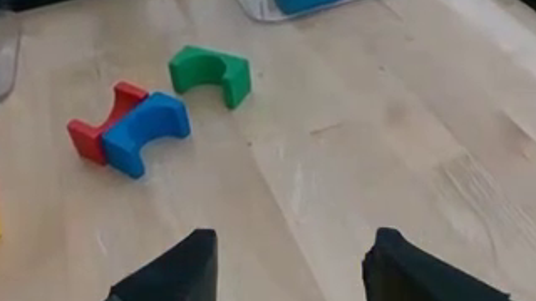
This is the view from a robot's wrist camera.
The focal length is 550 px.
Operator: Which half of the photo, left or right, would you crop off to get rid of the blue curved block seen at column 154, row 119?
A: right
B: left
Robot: B
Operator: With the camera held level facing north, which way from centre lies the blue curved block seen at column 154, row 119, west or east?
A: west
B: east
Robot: A
